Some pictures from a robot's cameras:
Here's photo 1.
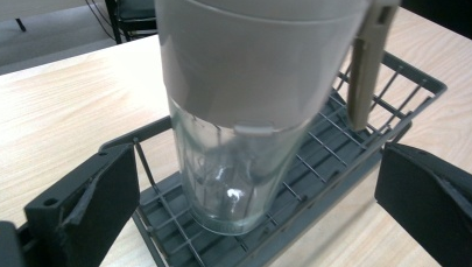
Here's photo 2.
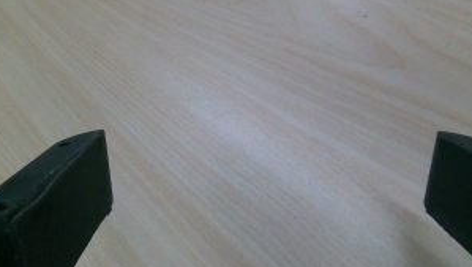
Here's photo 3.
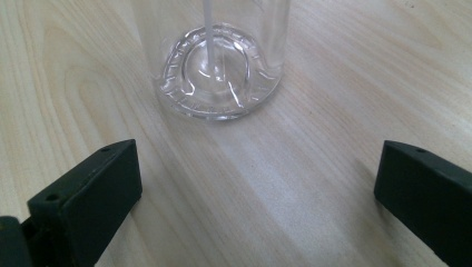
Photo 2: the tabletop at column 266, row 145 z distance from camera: 14 centimetres
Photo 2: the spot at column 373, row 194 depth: 12 centimetres
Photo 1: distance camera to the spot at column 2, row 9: 105 centimetres
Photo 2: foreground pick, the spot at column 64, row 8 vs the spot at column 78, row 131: the spot at column 78, row 131
